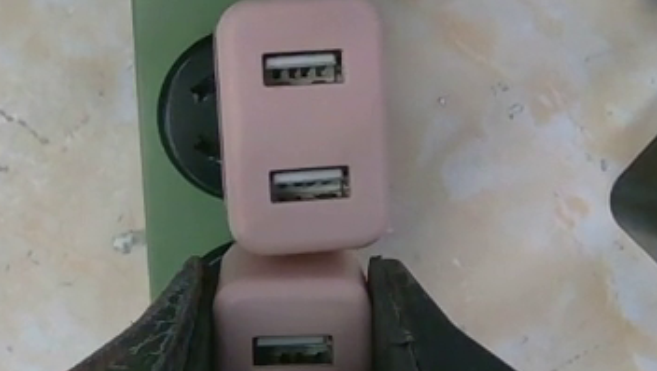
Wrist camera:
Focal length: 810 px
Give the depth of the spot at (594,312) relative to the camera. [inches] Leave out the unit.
8.5
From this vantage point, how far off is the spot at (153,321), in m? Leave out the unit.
0.110
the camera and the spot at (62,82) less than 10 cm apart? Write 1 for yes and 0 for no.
0
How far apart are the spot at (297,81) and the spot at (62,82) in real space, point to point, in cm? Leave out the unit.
9.1
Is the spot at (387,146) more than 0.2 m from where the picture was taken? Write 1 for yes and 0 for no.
0
